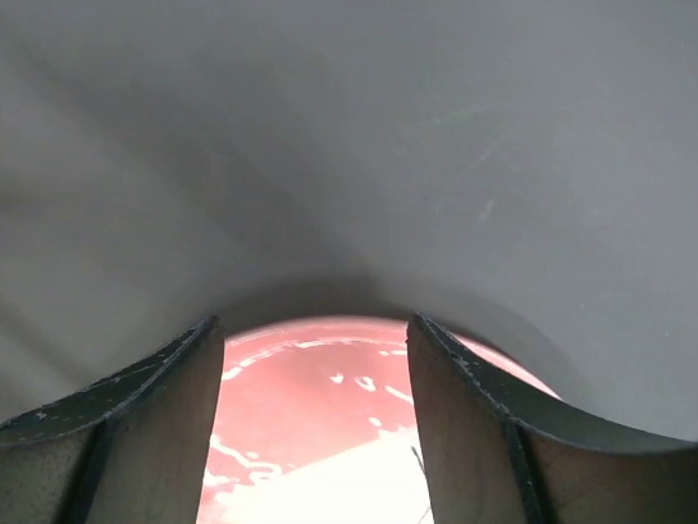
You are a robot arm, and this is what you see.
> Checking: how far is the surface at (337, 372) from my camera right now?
About 18.2 centimeters.
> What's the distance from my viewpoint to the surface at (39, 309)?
About 17.6 centimeters.
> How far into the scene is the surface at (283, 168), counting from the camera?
About 16.5 centimeters.
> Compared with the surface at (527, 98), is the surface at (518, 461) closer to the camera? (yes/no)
Yes.
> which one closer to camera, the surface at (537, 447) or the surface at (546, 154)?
The surface at (537, 447).
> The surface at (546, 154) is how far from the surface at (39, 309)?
About 18.3 centimeters.
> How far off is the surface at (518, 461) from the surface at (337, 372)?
About 11.9 centimeters.
